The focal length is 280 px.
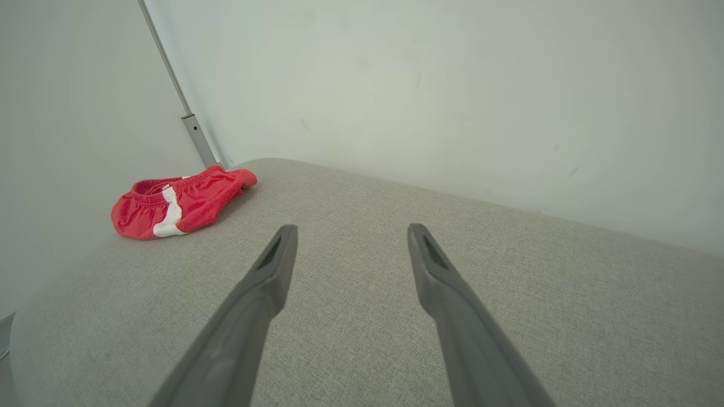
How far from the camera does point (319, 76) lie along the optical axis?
57.0cm

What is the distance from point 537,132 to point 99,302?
597 millimetres

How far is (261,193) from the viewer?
16.68 inches

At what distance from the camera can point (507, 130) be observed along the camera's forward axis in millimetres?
423

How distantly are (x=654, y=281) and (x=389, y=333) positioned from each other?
237 mm

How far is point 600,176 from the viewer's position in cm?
38.1

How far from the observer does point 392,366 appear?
0.636 ft

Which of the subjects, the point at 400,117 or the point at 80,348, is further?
the point at 400,117

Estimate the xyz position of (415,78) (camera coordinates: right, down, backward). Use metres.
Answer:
(0.091, -0.204, -0.460)

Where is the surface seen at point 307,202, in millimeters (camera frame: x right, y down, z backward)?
(-74, 1, -387)

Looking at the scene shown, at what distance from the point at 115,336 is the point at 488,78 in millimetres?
542

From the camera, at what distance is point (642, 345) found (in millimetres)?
184

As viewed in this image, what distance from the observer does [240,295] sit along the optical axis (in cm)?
7.2

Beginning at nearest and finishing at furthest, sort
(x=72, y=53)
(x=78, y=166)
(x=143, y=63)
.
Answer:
(x=72, y=53) < (x=78, y=166) < (x=143, y=63)

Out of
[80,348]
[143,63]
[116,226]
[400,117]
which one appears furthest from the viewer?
[143,63]

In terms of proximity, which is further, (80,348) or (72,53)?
(72,53)

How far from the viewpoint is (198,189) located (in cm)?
39.8

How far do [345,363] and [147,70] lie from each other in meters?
0.948

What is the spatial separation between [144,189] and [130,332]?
0.904 ft

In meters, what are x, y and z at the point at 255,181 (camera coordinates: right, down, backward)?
(-0.163, -0.030, -0.432)

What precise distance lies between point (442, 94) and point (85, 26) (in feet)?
2.821

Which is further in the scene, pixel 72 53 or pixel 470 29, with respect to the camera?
pixel 72 53

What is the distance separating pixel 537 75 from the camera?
1.199ft
